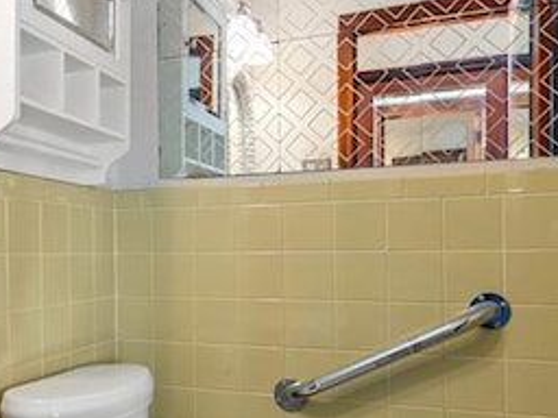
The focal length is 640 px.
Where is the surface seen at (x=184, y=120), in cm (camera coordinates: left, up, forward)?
(23, 21, 150)

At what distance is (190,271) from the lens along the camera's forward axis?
145 cm

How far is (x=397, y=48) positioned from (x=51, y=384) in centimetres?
99

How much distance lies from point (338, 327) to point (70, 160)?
663mm

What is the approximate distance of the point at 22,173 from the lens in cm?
112

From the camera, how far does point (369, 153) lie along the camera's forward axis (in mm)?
1423

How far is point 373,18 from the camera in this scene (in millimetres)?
1453

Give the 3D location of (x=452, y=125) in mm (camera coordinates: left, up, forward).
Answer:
(-331, 164, 1402)

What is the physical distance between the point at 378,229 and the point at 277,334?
31 centimetres

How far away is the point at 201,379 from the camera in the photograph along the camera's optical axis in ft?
4.71

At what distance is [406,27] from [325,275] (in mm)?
545

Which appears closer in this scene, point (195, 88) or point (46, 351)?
point (46, 351)

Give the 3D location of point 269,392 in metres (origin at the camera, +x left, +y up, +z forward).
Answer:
(0.03, -0.41, 1.41)

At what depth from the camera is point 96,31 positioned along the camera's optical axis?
125cm

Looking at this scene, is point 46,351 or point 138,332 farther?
point 138,332

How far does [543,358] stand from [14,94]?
1.08m

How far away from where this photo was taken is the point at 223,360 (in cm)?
143

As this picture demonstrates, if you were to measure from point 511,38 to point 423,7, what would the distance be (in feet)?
0.58

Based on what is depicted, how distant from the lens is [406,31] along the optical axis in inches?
56.7

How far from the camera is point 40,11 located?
1.05m
